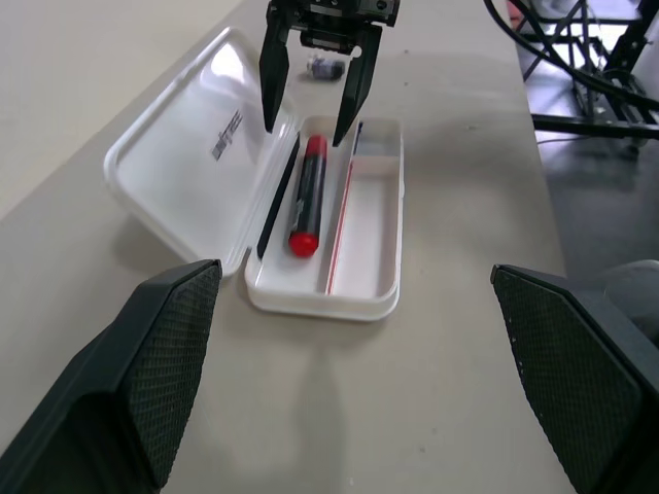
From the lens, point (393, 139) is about 34.0 centimetres away.
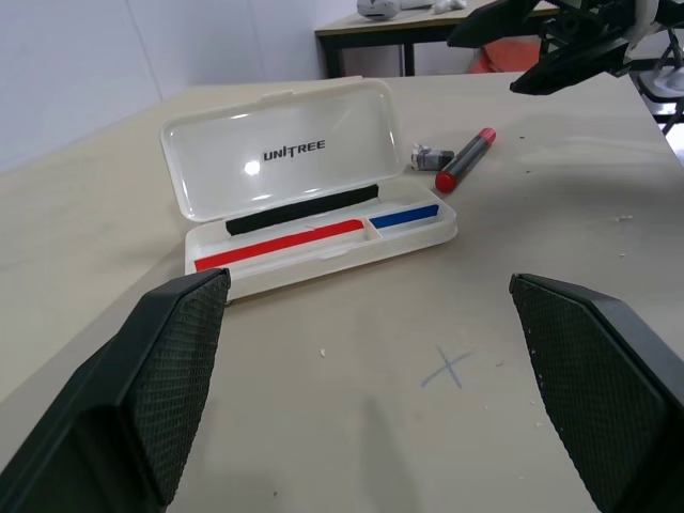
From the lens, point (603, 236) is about 28.7 centimetres away.
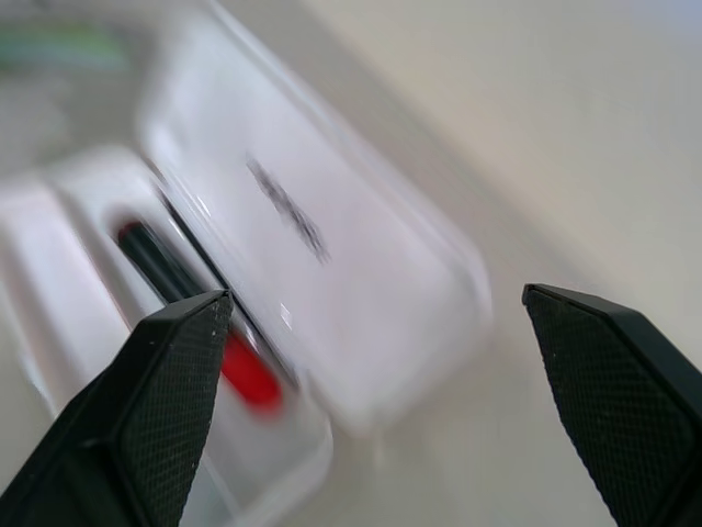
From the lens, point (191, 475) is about 7.6 centimetres away.
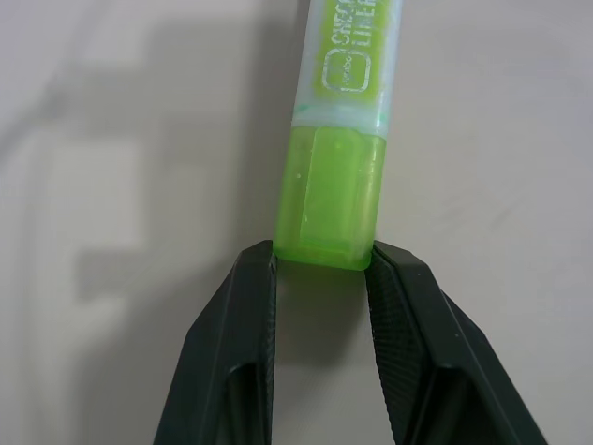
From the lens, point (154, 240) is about 10.1 centimetres away.
